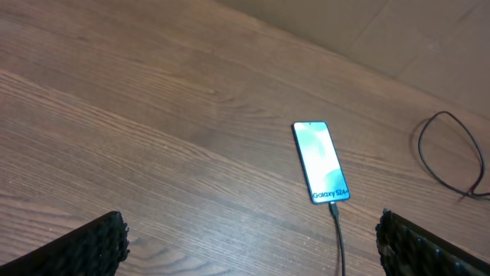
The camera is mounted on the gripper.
Estimate how much forward motion is left before the fingertips draw level with the phone located at x=322, y=169. A rough figure will do. Say it as you would aloud.
Answer: Thirty-one centimetres.
With respect to the gripper, is the phone located at x=322, y=169 located on the left or on the right?
Answer: Right.
